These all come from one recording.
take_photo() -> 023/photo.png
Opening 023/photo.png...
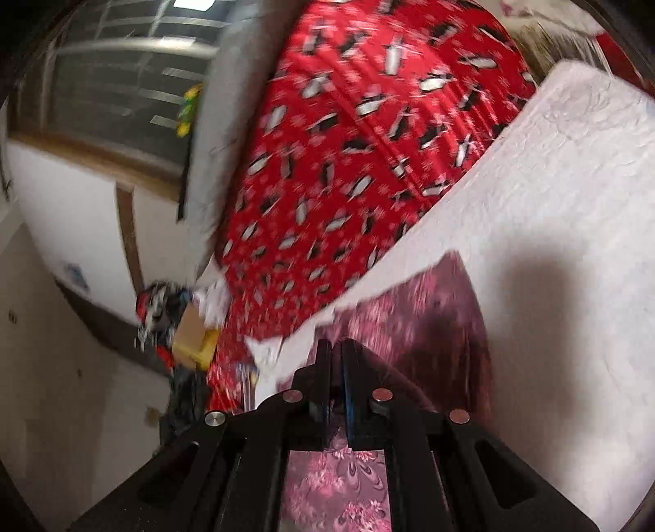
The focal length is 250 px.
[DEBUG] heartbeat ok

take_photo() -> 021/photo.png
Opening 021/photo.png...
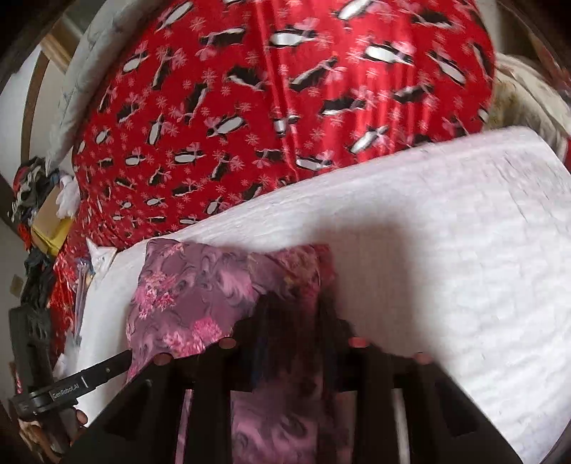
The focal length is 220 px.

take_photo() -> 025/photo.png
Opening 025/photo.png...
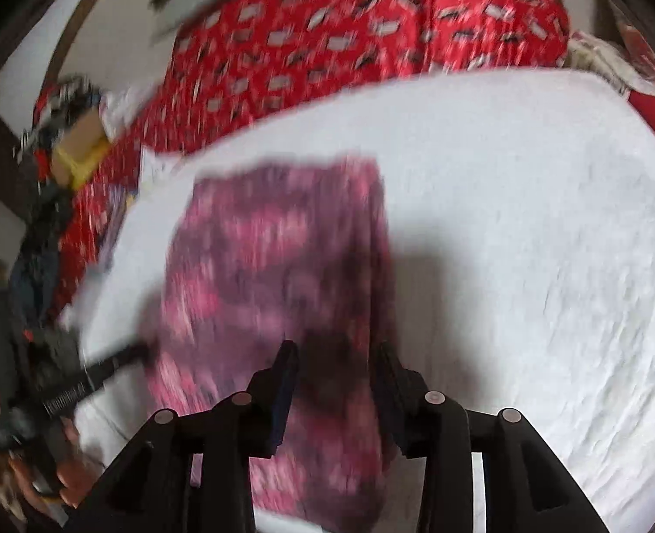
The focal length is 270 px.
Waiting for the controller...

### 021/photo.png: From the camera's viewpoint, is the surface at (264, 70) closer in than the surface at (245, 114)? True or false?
true

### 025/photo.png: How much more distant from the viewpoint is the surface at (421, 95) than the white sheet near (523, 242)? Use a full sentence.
The front-to-back separation from the white sheet near (523, 242) back to the surface at (421, 95) is 13.7 cm.

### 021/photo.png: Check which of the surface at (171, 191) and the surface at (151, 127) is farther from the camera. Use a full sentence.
Seen from the camera, of the surface at (171, 191) and the surface at (151, 127) the further one is the surface at (171, 191).

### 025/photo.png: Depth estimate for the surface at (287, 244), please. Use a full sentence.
The surface at (287, 244) appears at a camera distance of 19.2 cm.

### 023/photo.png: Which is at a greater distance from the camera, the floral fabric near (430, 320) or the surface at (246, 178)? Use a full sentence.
Of the pair the floral fabric near (430, 320) and the surface at (246, 178), the one farther out is the surface at (246, 178).

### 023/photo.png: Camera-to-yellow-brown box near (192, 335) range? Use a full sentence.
In camera coordinates, the yellow-brown box near (192, 335) has a depth of 102.0 cm.

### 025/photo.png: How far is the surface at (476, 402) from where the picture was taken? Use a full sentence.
The scene depth at the surface at (476, 402) is 11.7 cm.

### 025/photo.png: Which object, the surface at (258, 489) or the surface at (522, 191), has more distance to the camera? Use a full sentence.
Of the surface at (258, 489) and the surface at (522, 191), the more remote from the camera is the surface at (522, 191).

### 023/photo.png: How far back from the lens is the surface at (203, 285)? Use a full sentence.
The camera is separated from the surface at (203, 285) by 107.2 cm.

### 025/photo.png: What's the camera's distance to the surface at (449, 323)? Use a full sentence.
From the lens, the surface at (449, 323) is about 14.3 cm away.

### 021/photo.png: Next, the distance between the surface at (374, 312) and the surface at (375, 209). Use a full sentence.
Going straight from the surface at (374, 312) to the surface at (375, 209) covers 8.4 cm.

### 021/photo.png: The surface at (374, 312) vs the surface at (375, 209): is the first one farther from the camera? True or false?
false

